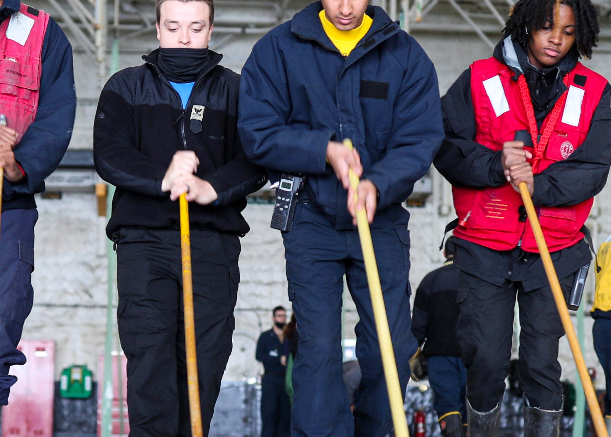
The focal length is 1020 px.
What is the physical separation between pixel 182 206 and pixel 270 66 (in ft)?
1.59

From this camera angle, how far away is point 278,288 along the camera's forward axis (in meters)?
12.2

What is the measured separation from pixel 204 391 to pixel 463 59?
406 inches

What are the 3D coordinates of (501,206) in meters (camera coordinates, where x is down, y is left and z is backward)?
(-0.04, -0.61, -3.16)

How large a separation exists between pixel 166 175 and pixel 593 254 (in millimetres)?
1422

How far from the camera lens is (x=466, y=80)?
11.1 feet

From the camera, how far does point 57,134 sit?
3.11 m

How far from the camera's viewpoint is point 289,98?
3009 millimetres

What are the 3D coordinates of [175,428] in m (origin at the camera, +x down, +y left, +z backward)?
(0.60, 0.37, -2.95)

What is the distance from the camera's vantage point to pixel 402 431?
2.31 m

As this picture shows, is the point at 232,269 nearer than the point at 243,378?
Yes

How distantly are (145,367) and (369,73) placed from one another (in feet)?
3.48

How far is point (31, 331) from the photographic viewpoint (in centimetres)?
1220

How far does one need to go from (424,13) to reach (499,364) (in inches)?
343

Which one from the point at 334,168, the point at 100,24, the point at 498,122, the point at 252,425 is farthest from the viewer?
the point at 252,425

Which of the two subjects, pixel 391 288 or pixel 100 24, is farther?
pixel 100 24

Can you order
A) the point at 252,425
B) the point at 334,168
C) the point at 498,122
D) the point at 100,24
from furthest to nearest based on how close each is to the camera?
the point at 252,425, the point at 100,24, the point at 498,122, the point at 334,168

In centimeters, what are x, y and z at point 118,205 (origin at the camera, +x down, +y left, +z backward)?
(-4, 56, -312)

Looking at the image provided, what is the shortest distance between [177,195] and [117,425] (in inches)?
370

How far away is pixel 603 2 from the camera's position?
11624mm

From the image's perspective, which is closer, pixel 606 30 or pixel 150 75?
pixel 150 75

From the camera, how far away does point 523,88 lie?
3.28m

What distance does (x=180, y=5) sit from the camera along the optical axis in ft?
10.5
